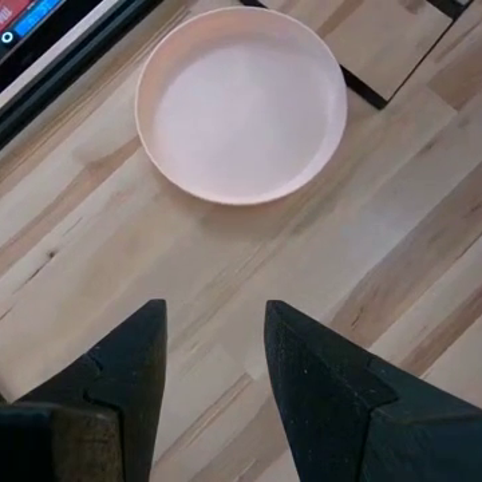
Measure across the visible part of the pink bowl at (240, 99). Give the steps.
Real span ≈ 18.9 cm
Edge pixels: (134, 106), (347, 106)
Apparent span = 347 − 134 = 213 px
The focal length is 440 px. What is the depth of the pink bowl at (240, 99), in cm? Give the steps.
Depth = focal length × real span / apparent span = 440 × 18.9 / 213 = 39.0 cm
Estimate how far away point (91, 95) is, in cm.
41.7
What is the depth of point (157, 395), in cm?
8.6
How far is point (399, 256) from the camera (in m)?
0.37
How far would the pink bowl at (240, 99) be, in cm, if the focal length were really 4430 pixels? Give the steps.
Depth = focal length × real span / apparent span = 4430 × 18.9 / 213 = 393.1 cm
